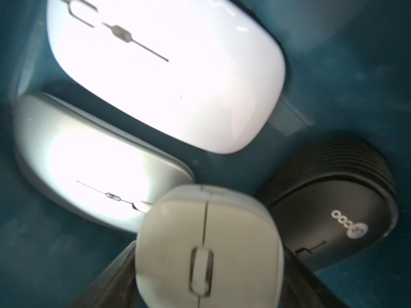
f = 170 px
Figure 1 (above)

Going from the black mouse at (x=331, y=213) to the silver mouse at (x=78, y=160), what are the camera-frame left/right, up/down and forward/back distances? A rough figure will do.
Left by 127 millimeters, up by 24 millimeters and forward by 5 millimeters
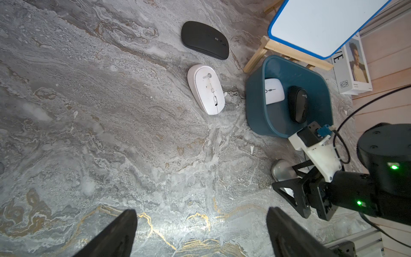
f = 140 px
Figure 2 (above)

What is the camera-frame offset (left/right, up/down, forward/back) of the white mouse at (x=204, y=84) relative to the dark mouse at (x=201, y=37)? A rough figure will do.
Right by 5 millimeters, down by 96 millimeters and back by 25 millimeters
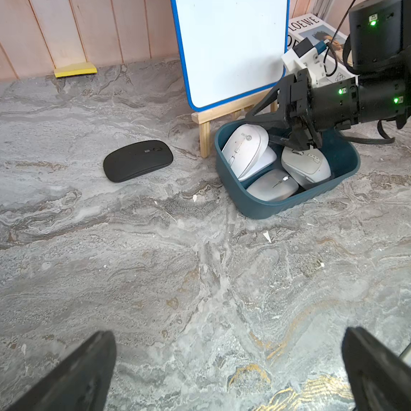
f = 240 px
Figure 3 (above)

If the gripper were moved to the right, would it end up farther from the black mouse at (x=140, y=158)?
Yes
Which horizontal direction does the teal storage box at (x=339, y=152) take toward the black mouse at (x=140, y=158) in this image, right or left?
Left
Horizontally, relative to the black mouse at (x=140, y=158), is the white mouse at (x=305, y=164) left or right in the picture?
Right
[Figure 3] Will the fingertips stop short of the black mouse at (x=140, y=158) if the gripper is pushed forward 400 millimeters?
No
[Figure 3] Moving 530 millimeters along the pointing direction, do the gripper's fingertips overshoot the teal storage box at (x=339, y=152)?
Yes
